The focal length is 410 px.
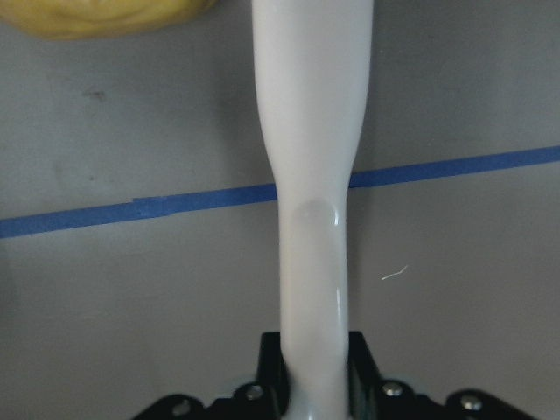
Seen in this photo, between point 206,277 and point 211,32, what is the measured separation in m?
0.127

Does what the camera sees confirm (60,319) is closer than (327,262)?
No

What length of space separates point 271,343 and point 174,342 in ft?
0.381

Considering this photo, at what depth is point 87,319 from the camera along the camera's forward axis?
22.4cm

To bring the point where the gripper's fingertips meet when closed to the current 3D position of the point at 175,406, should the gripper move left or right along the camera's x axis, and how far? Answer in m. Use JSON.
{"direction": "left", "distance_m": 0.039}

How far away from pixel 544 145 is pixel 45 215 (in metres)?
0.282

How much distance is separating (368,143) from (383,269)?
0.266 feet

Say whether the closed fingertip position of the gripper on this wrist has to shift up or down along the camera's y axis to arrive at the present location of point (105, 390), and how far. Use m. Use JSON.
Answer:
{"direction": "down", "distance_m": 0.050}

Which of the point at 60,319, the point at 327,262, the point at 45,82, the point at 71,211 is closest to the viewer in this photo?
the point at 327,262

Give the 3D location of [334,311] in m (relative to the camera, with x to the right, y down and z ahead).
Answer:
(0.017, 0.032, 0.131)

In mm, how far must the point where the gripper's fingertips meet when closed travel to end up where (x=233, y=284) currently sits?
86

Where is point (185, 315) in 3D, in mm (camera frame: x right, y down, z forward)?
(-56, 60, 236)

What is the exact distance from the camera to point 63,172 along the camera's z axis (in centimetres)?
19.4

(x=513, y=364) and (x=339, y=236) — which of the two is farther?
(x=513, y=364)

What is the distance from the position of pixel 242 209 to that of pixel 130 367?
0.118 meters

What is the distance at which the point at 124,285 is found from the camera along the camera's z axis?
0.726 ft

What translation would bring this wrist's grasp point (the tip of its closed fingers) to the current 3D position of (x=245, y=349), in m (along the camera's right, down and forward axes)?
(-0.034, 0.028, 0.093)

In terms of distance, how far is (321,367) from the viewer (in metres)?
0.129

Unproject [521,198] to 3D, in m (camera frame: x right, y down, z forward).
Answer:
(0.151, -0.008, 0.255)

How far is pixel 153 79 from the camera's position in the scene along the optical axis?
187 mm

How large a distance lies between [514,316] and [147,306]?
0.252m

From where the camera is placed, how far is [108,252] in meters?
0.212

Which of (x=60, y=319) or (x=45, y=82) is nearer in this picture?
(x=45, y=82)

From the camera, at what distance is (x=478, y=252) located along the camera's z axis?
0.263 m

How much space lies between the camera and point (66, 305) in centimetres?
21.9

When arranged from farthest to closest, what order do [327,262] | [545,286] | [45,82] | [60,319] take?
[545,286], [60,319], [45,82], [327,262]

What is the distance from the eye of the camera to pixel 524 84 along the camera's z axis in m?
0.226
